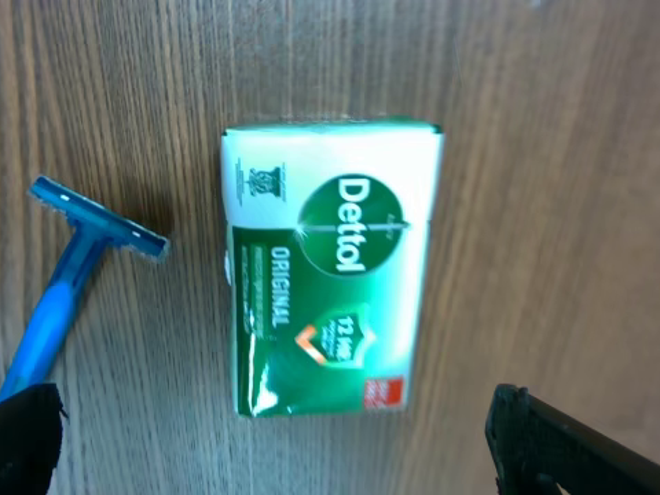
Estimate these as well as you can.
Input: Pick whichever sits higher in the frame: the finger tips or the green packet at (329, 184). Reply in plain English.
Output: The green packet at (329, 184) is higher in the frame.
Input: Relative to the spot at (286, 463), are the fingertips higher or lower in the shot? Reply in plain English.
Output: The fingertips are higher in the shot.
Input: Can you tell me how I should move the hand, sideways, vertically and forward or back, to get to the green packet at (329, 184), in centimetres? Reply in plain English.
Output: To get to the green packet: 1.4 cm to the right, 3.7 cm up and 3.9 cm forward.
